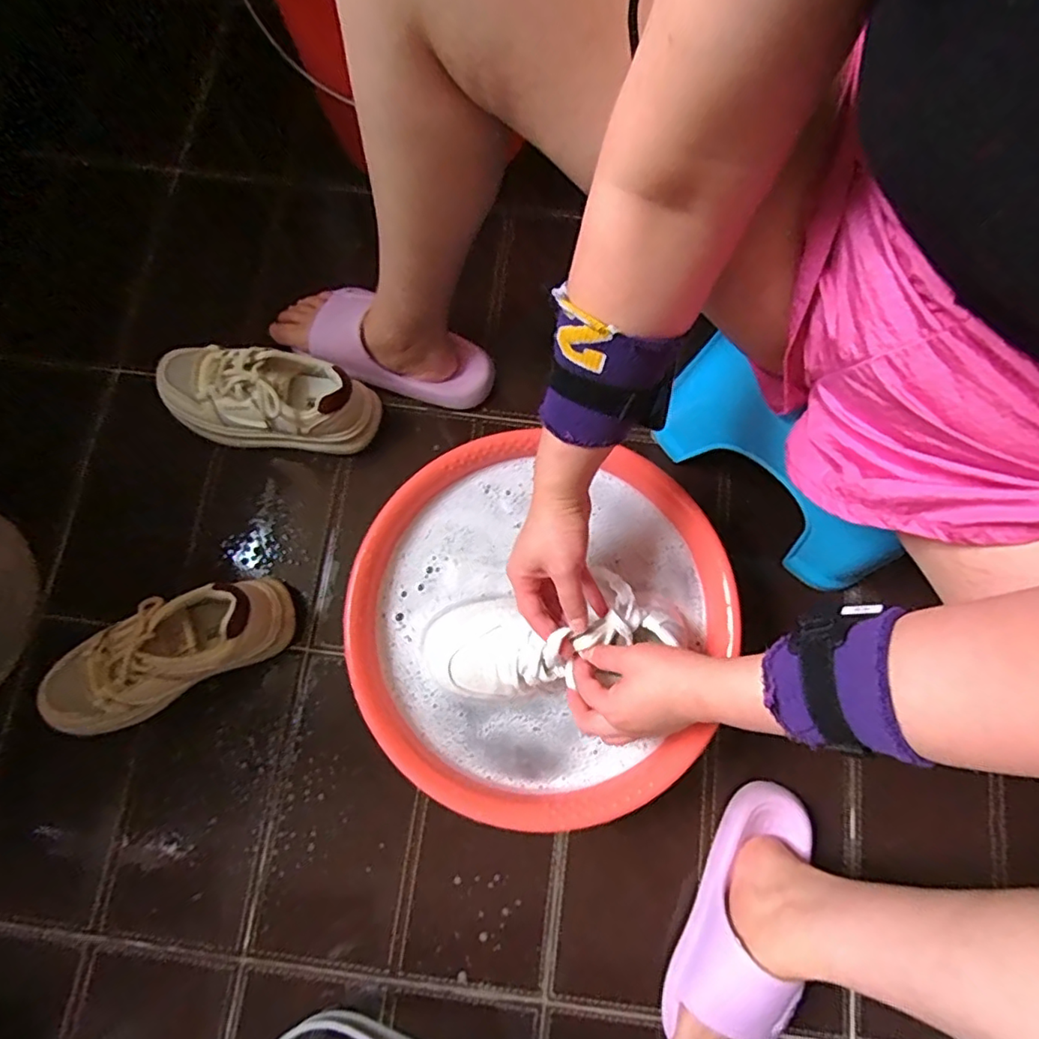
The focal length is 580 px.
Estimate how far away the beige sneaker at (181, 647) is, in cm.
58.7
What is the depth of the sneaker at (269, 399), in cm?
65.5
